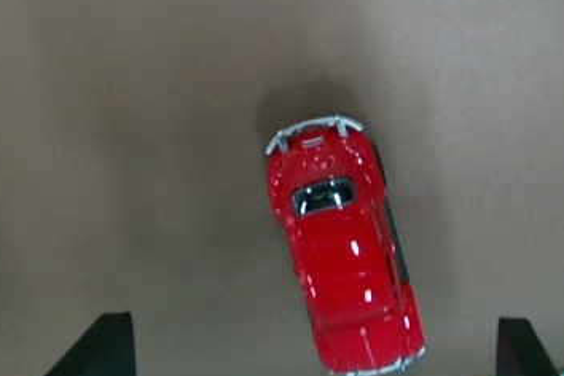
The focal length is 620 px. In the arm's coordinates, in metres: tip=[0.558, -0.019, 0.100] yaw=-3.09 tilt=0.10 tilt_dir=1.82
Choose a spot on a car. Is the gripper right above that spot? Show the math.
Car: at (324, 169)
Spot straight below the gripper: (327, 230)
Gap right in the picture ≈ -0.001 m
Gap up in the picture ≈ 0.020 m
Picture right, in the arm's axes = (cos(yaw), sin(yaw)) = (cos(-3.09), sin(-3.09)) = (-0.999, -0.052)
Picture up, in the arm's axes = (-sin(yaw), cos(yaw)) = (0.052, -0.999)
Move = gap right × picture right + gap up × picture up = -0.001 × (-0.999, -0.052) + 0.020 × (0.052, -0.999) = (0.002, -0.020) m
Target = tip + move = (0.558, -0.019) + (0.002, -0.020) = (0.560, -0.039) m
Length of the move = √(0.002² + (-0.020)²) = 0.02010 m
Lined up (within 0.02 m)? 0.02010 ≥ 0.02, so no
